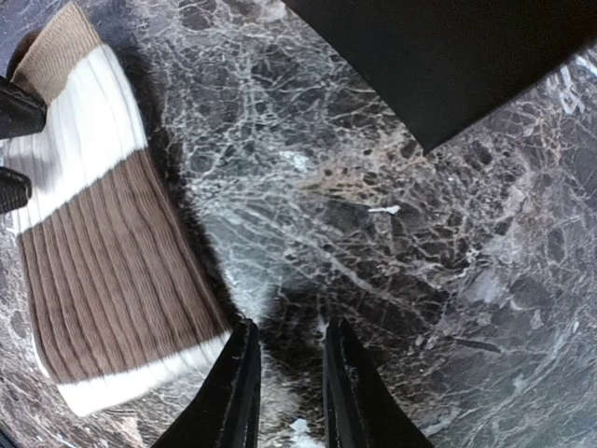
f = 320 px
(1) What's the approach distance from the fingertips to the half-rolled cream sock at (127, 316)?
Solution: 0.010 m.
(2) is the half-rolled cream sock left of the jaws
a) Yes b) No
Solution: a) Yes
